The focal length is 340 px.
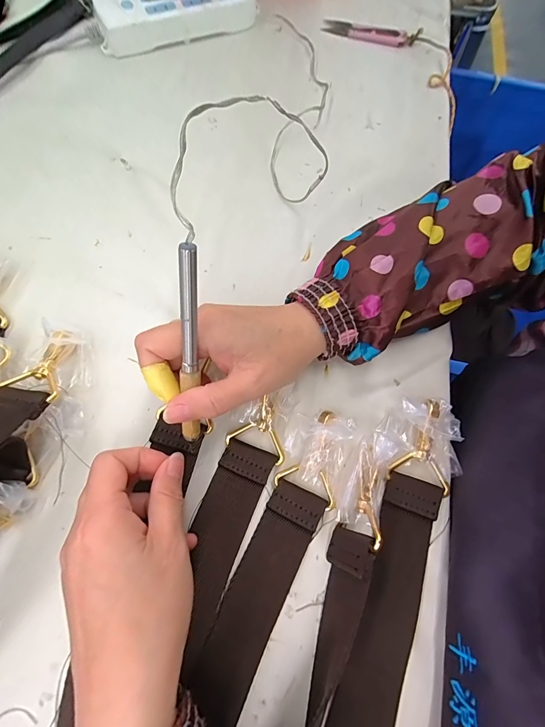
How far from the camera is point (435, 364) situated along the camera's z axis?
0.273m

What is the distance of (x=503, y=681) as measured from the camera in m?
0.171

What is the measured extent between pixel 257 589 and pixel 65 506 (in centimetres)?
13.9

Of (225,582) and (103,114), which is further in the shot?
(103,114)

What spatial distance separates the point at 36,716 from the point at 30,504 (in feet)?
0.372

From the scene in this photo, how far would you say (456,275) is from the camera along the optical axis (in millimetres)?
242

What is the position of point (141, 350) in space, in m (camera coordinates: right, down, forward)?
(-0.074, -0.007, 0.194)

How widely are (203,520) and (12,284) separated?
0.248m

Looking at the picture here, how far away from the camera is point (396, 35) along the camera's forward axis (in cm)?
40.6

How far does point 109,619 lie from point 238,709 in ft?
0.340

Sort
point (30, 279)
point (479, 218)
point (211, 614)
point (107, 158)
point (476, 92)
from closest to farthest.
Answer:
point (211, 614)
point (479, 218)
point (30, 279)
point (107, 158)
point (476, 92)

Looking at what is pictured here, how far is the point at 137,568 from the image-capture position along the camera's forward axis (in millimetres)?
162

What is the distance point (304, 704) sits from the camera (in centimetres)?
20.0

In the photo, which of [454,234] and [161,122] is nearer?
[454,234]

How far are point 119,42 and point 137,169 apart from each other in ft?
0.616

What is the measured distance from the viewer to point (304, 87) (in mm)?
398

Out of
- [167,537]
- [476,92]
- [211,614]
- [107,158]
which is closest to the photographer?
[167,537]

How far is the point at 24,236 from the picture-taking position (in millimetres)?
306

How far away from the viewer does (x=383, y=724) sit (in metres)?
0.192

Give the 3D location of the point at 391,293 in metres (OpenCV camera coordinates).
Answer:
(0.078, -0.046, 0.224)

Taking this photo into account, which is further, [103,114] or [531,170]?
[103,114]

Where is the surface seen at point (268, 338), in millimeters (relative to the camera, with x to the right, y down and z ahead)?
(-2, -15, 208)

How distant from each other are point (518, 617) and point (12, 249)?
439 millimetres
